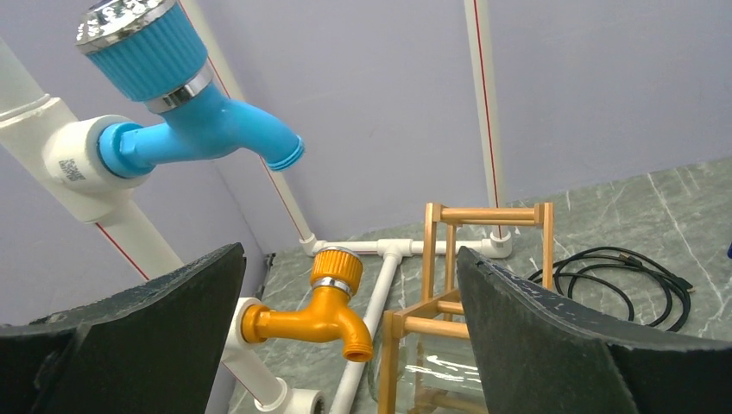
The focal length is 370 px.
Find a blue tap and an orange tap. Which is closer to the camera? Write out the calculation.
Blue tap: at (138, 39), depth ≈ 12.5 cm
Orange tap: at (326, 323), depth ≈ 25.4 cm
Depths: 12.5 < 25.4
Closer: blue tap
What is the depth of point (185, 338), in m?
0.10
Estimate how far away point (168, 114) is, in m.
0.15
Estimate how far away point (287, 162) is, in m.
0.17
